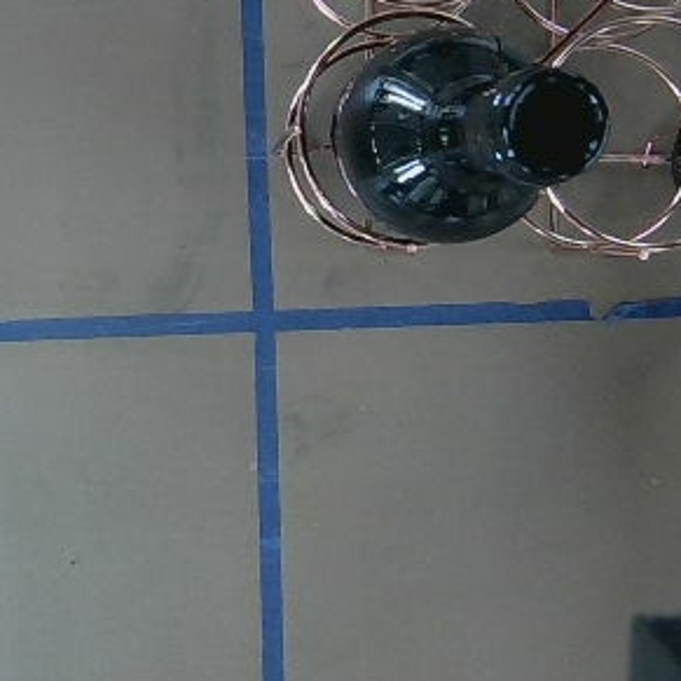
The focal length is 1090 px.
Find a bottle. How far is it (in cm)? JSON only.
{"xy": [452, 129], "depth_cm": 31.1}
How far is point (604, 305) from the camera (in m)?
0.510
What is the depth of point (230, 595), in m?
0.508
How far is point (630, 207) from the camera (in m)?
0.509
